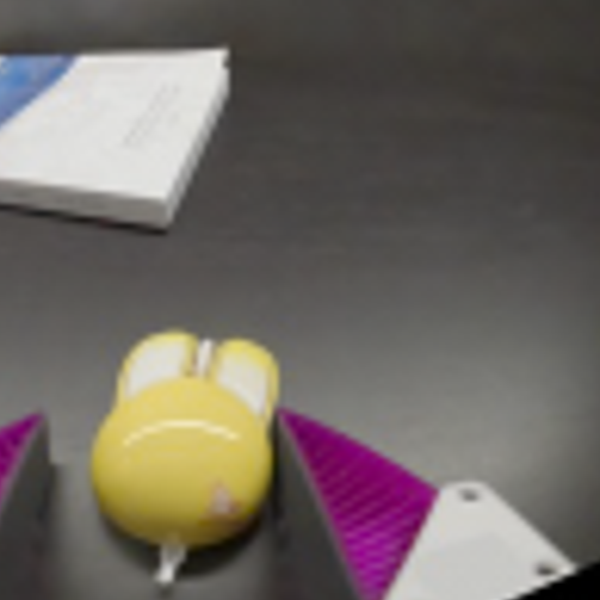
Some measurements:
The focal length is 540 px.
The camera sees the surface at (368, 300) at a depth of 0.284 m.
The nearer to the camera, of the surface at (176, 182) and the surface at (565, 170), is the surface at (176, 182).
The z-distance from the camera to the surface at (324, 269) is 0.298 m.
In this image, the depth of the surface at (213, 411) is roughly 0.153 m.
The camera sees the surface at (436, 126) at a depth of 0.471 m.
